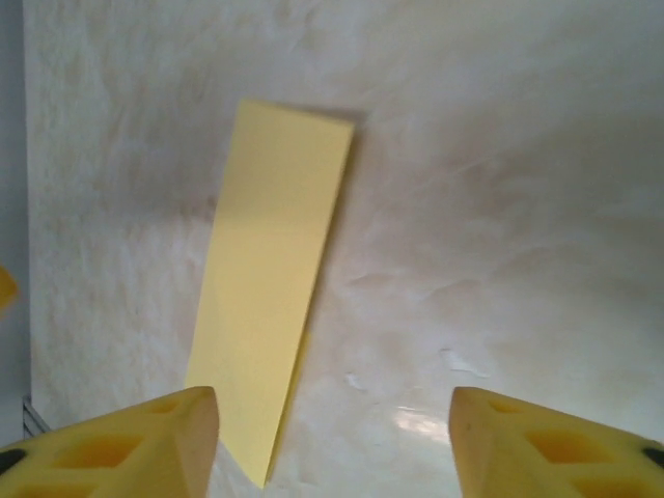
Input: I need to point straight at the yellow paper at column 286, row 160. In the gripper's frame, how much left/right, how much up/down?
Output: left by 2.3 cm, up by 2.5 cm
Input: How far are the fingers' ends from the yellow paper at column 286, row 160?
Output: about 14.2 cm
